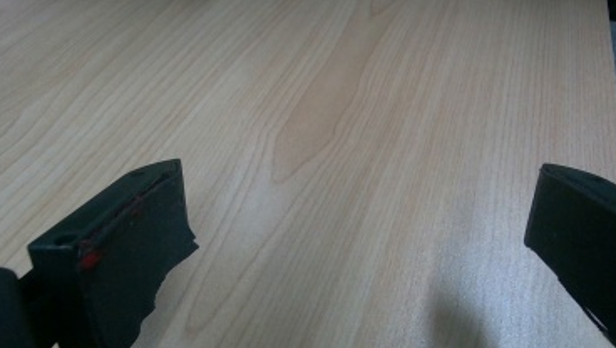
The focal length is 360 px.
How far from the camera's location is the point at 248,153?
0.501 feet

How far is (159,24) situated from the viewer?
0.216m

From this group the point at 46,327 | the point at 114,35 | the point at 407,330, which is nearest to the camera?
the point at 46,327

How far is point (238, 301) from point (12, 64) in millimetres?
188

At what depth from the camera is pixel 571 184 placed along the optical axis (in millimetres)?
75

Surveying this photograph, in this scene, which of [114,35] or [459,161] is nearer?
[459,161]

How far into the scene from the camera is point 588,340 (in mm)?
103

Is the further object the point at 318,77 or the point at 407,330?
the point at 318,77

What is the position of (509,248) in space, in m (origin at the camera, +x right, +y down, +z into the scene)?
(0.069, 0.025, 0.121)

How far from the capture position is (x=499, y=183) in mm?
137

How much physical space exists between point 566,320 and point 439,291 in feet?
0.124

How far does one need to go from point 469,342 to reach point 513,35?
16.5 centimetres

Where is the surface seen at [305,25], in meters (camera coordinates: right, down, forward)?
(-0.001, -0.085, 0.206)

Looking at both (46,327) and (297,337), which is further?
(297,337)

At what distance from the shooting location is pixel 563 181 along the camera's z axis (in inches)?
3.03

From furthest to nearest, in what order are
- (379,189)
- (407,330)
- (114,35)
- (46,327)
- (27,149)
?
(114,35), (27,149), (379,189), (407,330), (46,327)

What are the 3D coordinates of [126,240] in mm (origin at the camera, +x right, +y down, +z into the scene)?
(-33, 12, 68)

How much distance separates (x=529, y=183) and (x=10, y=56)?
0.267 meters

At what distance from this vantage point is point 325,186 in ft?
0.461

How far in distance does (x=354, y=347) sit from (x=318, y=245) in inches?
1.34

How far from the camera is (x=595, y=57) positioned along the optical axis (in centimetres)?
17.7

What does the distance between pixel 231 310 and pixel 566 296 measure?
105mm

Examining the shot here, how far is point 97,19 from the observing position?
223 mm
